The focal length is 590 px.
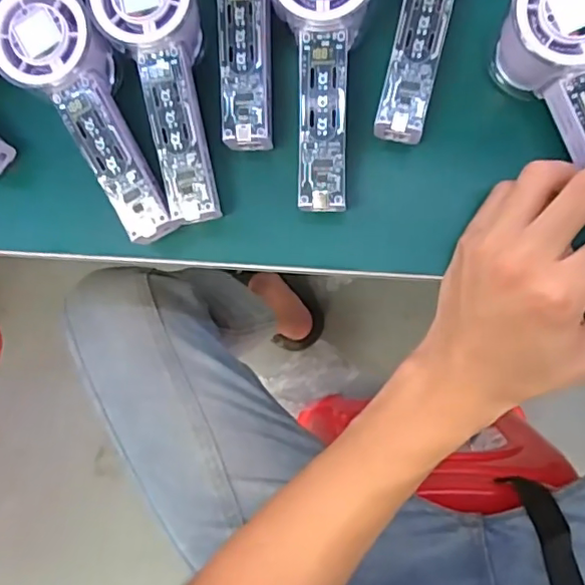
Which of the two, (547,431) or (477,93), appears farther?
(547,431)

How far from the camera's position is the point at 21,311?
124.7cm

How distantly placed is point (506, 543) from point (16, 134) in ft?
1.588

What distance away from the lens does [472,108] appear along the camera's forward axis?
34.9 cm

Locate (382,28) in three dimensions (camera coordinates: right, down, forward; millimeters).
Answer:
(52, -153, 343)

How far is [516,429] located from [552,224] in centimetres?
54.7

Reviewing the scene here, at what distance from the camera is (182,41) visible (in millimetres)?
321

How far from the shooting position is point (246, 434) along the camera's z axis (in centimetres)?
52.0

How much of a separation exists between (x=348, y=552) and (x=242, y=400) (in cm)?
23.1

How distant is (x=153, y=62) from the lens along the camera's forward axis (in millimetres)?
316

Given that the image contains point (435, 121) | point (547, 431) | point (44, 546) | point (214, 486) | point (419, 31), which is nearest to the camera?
point (419, 31)

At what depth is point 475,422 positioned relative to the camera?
31.0 centimetres

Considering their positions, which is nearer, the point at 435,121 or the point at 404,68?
the point at 404,68

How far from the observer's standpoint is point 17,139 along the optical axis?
401 mm

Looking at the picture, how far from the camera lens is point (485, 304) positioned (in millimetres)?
289

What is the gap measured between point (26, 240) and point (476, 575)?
419mm

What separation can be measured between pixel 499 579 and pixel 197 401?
0.276 metres

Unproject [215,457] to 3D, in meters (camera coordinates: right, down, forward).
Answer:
(-0.065, 0.137, 0.495)

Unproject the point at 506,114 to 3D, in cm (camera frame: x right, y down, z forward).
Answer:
(12.6, -10.5, 35.2)

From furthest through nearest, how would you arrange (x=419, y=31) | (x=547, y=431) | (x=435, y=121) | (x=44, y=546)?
(x=44, y=546)
(x=547, y=431)
(x=435, y=121)
(x=419, y=31)

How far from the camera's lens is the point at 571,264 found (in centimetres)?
26.6

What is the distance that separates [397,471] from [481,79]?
0.745ft

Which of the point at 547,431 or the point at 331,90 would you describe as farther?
the point at 547,431
